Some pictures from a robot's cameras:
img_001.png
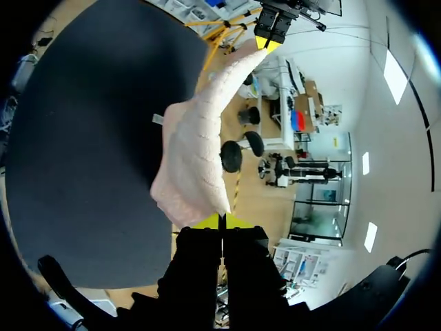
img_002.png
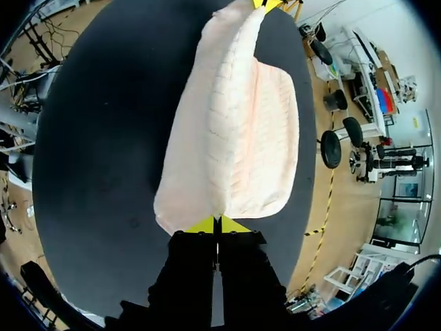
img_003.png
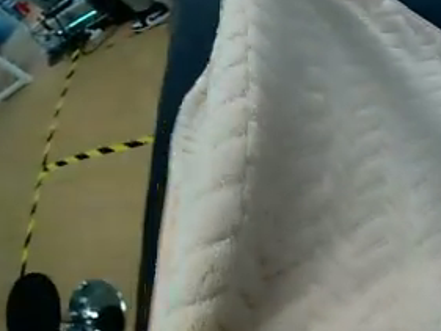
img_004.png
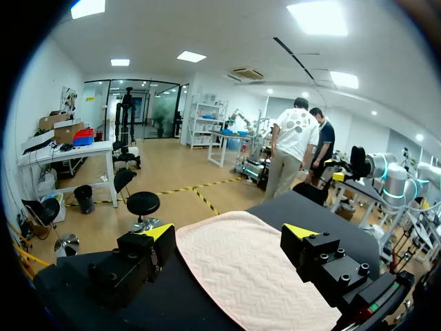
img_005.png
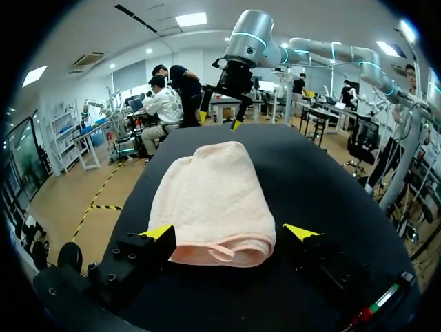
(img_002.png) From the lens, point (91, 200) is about 0.7 ft away.
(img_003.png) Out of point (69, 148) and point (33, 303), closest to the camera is point (33, 303).
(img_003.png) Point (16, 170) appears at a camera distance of 6.2 ft.
